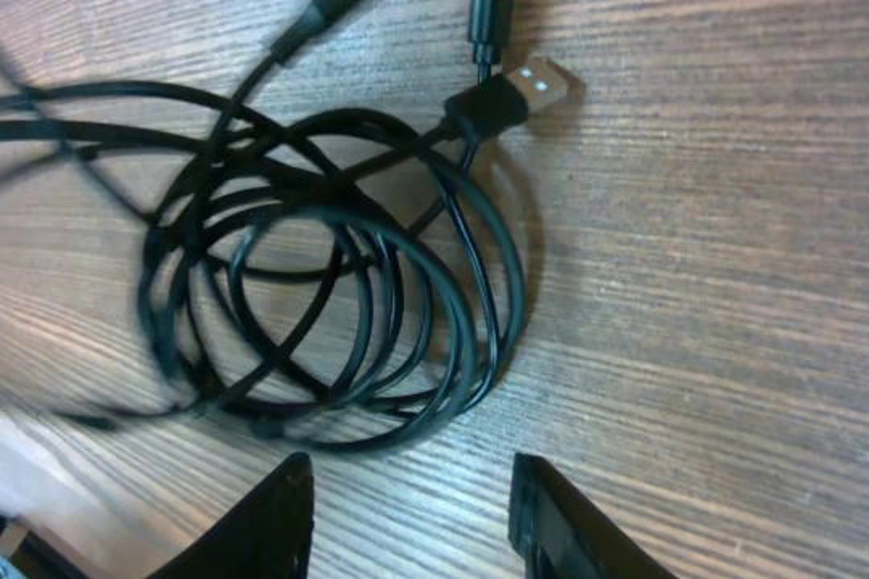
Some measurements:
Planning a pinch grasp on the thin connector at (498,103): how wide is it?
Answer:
0.013 meters
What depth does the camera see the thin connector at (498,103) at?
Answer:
0.131 meters
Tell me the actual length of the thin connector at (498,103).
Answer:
0.030 meters
